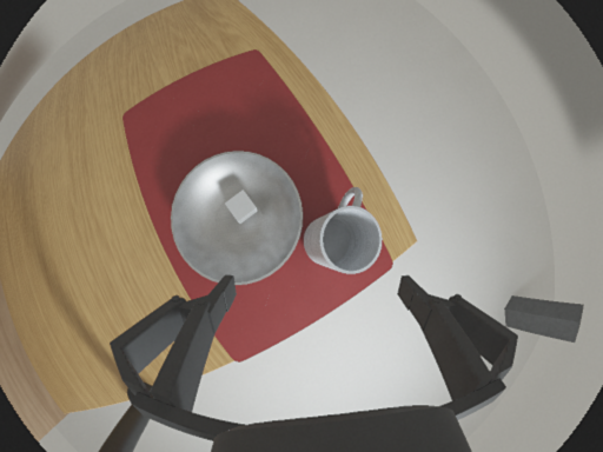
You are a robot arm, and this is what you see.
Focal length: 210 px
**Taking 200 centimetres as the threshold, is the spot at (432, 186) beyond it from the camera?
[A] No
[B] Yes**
[A]

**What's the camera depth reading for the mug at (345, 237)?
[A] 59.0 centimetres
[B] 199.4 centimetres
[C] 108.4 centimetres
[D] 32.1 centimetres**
[D]

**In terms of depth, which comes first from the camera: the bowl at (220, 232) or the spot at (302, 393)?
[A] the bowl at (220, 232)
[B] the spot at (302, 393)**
[A]

